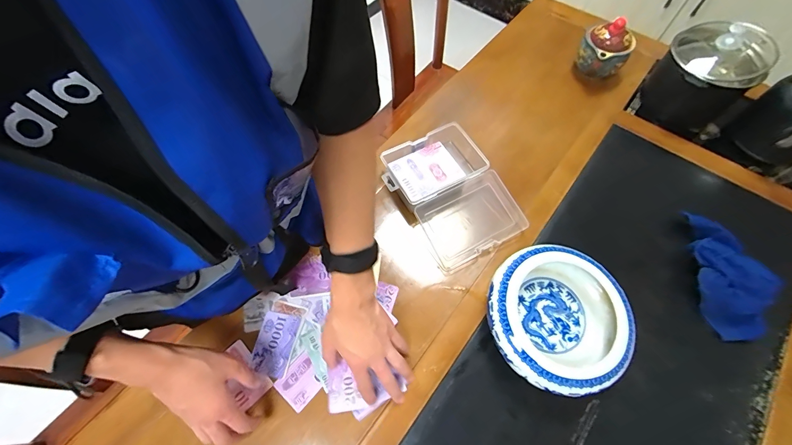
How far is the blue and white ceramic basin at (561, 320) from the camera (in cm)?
48.9
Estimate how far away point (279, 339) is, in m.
0.505
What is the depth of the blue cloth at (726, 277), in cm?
52.8
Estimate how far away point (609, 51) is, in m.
0.677
